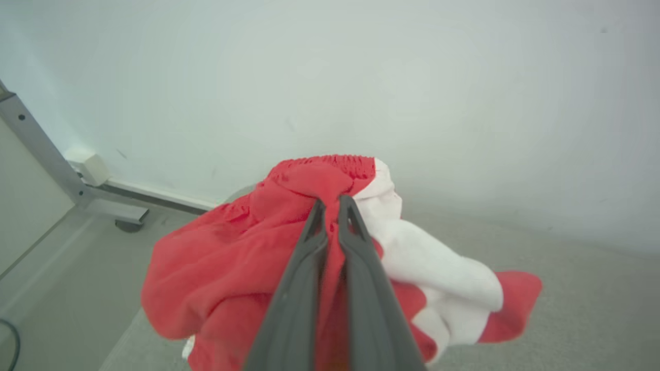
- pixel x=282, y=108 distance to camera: 43.0cm
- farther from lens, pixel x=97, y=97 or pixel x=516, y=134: pixel x=97, y=97
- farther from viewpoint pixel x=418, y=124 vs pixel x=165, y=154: pixel x=165, y=154
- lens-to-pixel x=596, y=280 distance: 33.9cm
